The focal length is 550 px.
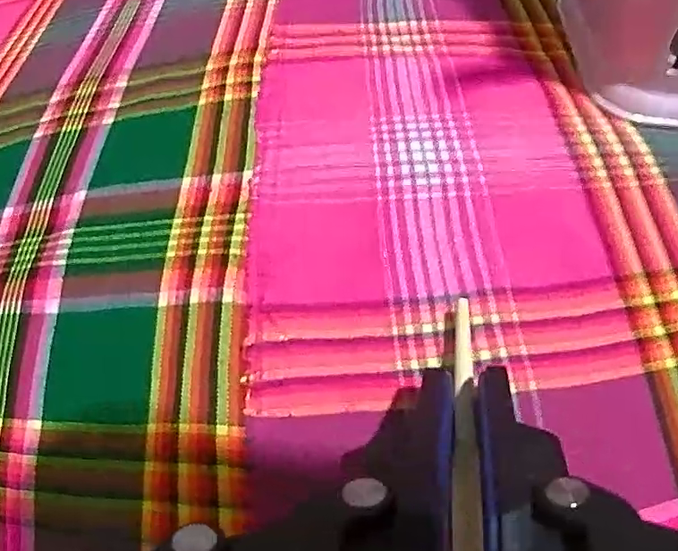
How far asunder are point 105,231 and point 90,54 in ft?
0.373

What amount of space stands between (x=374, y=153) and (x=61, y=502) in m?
0.141

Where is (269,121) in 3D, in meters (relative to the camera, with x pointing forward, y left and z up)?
(0.186, 0.025, 0.053)

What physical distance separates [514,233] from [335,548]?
11.0 cm

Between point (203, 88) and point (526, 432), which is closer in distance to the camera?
point (526, 432)

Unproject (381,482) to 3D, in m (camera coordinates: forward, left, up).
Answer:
(0.086, -0.006, -0.034)

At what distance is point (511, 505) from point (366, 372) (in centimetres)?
6.4

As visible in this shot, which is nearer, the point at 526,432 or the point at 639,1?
the point at 526,432

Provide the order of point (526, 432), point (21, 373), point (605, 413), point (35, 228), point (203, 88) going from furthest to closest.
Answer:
point (203, 88)
point (35, 228)
point (21, 373)
point (605, 413)
point (526, 432)

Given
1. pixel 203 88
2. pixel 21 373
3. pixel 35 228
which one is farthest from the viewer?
pixel 203 88

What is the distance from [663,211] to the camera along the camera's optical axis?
15.3 cm

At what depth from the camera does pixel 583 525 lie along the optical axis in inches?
2.67

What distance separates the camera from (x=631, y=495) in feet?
0.364

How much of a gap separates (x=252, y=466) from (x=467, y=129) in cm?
12.6

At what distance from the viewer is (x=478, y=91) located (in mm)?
188

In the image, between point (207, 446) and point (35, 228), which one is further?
point (35, 228)

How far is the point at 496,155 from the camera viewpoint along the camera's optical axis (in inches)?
6.70

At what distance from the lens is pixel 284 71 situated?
20.1 centimetres

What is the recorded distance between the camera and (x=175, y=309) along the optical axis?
0.151 m

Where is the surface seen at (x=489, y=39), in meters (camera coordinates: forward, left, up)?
(0.207, -0.059, 0.098)

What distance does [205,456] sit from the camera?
12.8 centimetres

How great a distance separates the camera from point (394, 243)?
0.156 meters

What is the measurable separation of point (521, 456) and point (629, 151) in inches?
5.10
